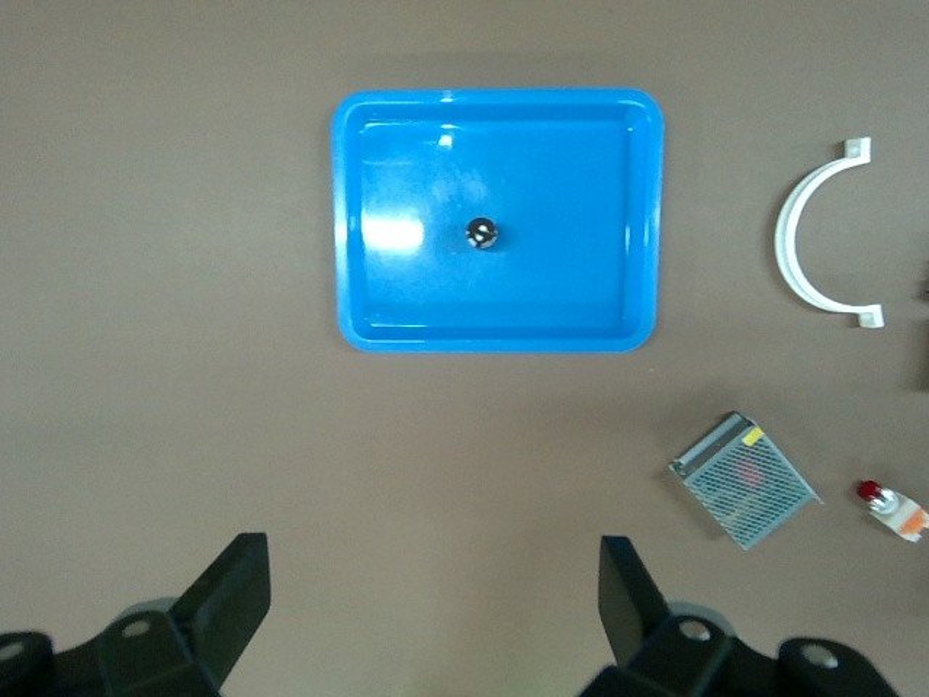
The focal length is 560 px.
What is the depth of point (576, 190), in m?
0.599
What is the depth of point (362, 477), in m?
0.652
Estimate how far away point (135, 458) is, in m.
0.652
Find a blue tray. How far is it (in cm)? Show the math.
Pixel: (559, 166)
Endpoints: (336, 219), (658, 219)
Span in the image = 658 - 336 = 322 px
Actual span ≈ 33.3 cm
Distance from the camera = focal length * actual span / span in the image = 560 * 33.3 / 322 = 57.9 cm
